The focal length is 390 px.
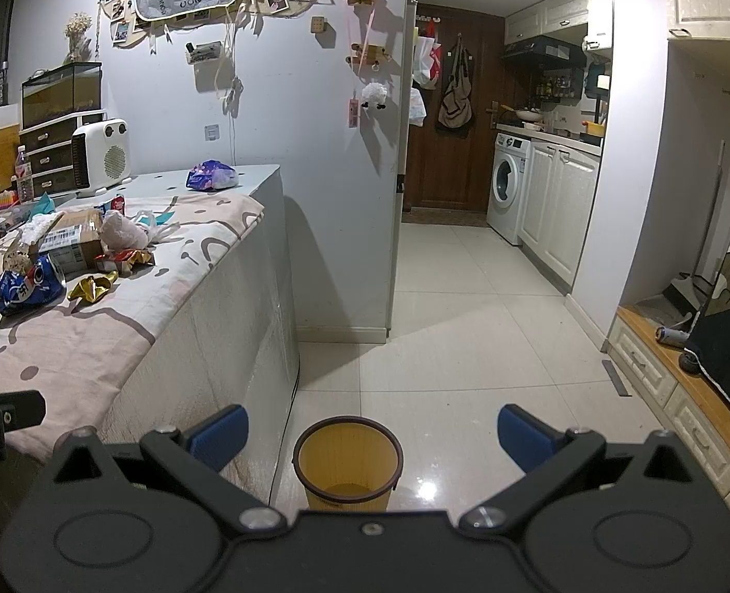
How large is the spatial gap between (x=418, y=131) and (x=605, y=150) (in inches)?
75.58

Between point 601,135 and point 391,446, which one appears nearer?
point 391,446

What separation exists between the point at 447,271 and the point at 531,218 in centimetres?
77.0

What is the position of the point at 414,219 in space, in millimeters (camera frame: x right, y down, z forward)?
(419, -663, 3248)

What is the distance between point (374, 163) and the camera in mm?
1305

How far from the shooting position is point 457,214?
342.6cm

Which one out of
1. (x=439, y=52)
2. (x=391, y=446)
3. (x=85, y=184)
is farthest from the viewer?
(x=439, y=52)

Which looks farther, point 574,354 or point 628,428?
point 574,354

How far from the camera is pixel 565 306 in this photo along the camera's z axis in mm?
1993

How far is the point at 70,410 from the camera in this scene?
0.774ft

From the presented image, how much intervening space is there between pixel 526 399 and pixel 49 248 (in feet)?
4.883

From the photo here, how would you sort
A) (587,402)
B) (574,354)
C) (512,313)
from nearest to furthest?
1. (587,402)
2. (574,354)
3. (512,313)

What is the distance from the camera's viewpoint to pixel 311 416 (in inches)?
49.18

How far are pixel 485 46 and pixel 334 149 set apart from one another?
2582 mm

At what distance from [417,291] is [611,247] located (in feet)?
3.455

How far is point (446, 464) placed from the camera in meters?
1.080

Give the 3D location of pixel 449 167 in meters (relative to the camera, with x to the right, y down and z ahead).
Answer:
(0.765, -1.180, 3.322)

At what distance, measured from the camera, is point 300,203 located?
136.4cm

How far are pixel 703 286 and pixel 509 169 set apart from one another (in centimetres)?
181.0

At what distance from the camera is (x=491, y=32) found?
273.1cm

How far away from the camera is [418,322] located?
5.912 feet

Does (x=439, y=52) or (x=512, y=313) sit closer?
(x=512, y=313)

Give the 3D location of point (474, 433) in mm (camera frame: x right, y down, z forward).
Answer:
(365, 456, 1192)
